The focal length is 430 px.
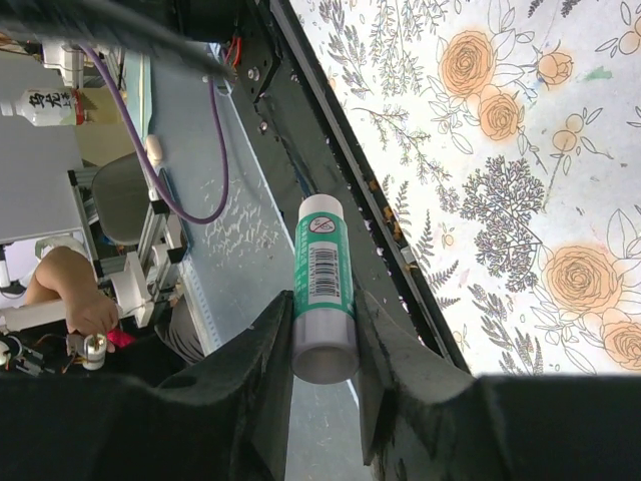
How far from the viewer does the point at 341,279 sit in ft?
0.44

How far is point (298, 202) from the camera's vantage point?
45.2 cm

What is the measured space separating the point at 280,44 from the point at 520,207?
0.29 meters

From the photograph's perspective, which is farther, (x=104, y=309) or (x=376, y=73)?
(x=104, y=309)

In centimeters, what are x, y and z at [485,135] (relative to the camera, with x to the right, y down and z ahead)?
(10.4, -6.6, 27.0)

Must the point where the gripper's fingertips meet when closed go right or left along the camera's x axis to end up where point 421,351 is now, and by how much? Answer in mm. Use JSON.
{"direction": "right", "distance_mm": 19}

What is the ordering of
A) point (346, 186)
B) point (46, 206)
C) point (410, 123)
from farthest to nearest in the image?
1. point (46, 206)
2. point (346, 186)
3. point (410, 123)

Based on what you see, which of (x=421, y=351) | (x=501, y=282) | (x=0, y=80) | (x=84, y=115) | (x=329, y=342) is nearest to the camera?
(x=421, y=351)

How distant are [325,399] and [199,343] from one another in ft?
1.67

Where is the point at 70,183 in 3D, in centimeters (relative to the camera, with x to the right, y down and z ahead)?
(-127.3, -28.8, 221.7)

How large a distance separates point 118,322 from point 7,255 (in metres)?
2.32

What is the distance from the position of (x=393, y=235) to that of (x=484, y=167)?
102 mm

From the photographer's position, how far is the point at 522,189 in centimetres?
25.7

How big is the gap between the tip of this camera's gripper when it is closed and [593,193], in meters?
0.17

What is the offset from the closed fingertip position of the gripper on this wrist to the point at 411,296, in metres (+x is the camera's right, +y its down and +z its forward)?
(0.073, 0.026, 0.205)

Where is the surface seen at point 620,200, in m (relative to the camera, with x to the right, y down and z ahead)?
(0.152, -0.020, 0.216)

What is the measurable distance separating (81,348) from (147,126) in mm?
479

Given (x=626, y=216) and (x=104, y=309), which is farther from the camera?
(x=104, y=309)

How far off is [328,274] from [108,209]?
1.67m

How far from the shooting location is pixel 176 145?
730mm

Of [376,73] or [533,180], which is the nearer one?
[533,180]

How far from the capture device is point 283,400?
10.7 centimetres

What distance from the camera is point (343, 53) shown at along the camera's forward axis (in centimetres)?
36.3

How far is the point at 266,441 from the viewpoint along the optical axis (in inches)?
3.17

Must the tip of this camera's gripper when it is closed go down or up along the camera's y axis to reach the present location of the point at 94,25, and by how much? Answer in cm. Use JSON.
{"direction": "up", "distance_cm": 7.2}

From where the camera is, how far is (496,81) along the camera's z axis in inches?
10.16

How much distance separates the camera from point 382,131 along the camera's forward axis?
34.2 cm
